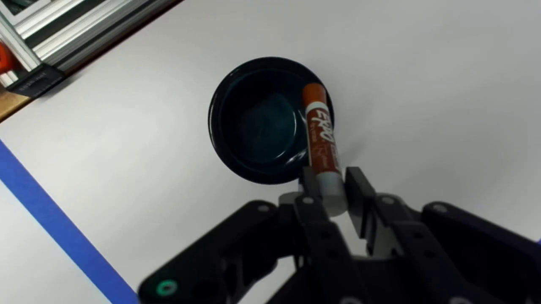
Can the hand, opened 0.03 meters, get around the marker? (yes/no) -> yes
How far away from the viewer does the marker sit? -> It's about 0.195 meters away.
